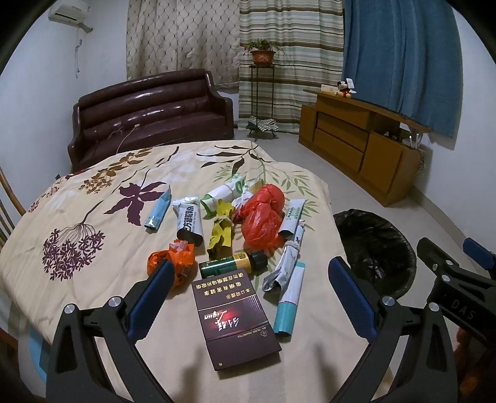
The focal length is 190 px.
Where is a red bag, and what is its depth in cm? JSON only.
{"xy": [260, 213], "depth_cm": 21.6}
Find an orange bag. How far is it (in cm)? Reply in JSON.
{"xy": [179, 252], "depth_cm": 18.5}
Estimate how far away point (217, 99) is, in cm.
201.3
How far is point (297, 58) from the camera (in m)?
1.785
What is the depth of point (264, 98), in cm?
215.1
